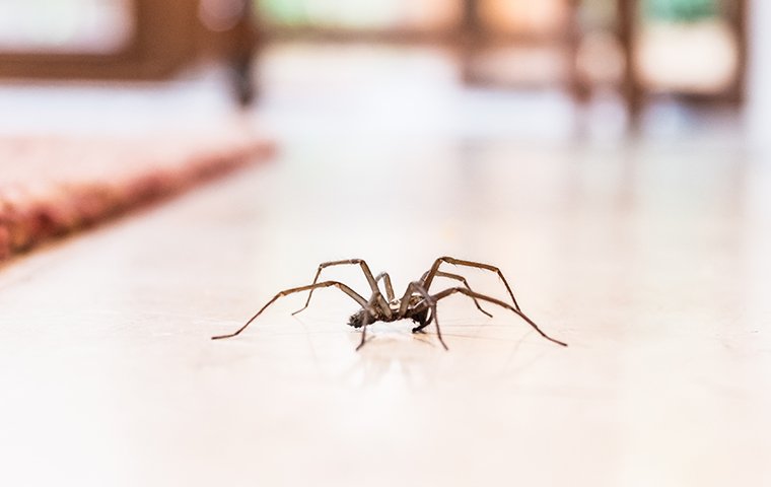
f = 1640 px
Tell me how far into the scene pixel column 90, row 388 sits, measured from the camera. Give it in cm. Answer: 27 centimeters
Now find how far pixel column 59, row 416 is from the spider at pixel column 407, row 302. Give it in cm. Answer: 7 centimeters
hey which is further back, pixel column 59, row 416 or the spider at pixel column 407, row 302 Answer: The spider at pixel column 407, row 302
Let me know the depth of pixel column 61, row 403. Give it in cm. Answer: 27 centimeters
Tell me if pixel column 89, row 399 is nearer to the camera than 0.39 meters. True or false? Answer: True
